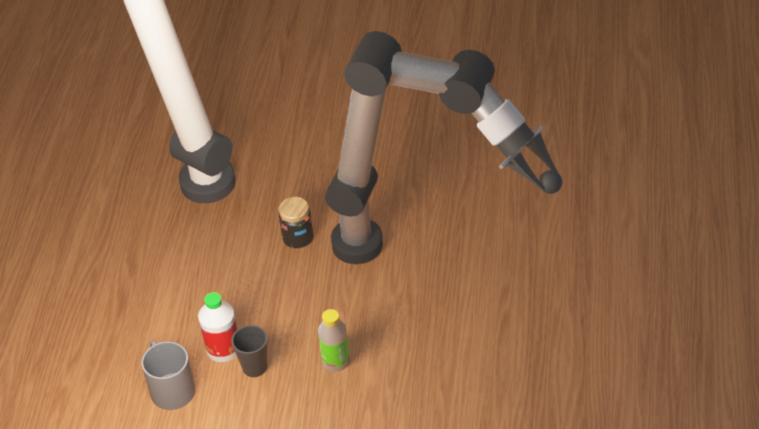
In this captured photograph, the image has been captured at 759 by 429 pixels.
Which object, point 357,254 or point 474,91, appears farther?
point 357,254

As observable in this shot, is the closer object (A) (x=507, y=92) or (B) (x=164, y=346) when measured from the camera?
(B) (x=164, y=346)

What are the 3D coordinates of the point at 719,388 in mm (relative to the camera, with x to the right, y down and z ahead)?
(621, 318, 2763)

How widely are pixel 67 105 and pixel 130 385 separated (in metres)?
0.814

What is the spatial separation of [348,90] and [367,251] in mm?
511

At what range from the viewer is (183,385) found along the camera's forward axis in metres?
2.765

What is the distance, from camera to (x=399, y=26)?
3.501m

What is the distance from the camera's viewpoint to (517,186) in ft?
10.285

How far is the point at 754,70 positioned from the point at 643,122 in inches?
11.99

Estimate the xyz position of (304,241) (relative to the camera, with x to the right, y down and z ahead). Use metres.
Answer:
(-0.150, 0.055, 3.036)

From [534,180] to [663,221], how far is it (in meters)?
0.464

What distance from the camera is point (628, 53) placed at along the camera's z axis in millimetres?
3395

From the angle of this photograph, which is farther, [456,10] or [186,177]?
[456,10]

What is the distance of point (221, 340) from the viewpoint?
9.247 feet

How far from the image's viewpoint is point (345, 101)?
3.339 m

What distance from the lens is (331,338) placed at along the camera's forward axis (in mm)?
2766

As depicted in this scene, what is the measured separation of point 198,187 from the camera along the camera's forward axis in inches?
123.44
